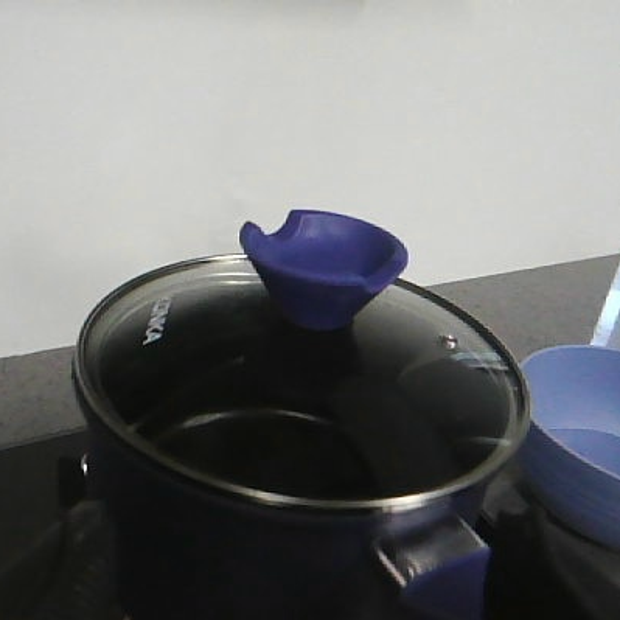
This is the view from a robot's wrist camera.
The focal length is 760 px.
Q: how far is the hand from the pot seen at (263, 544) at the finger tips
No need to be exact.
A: about 0.12 meters
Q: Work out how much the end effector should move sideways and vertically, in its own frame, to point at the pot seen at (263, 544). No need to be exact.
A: 0.01 meters left and 0.07 meters down
